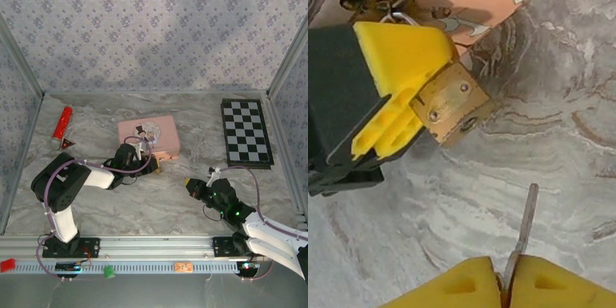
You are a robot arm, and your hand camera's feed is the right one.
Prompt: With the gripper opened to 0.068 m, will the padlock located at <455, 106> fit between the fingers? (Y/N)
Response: Y

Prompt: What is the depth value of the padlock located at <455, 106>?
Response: roughly 0.216 m

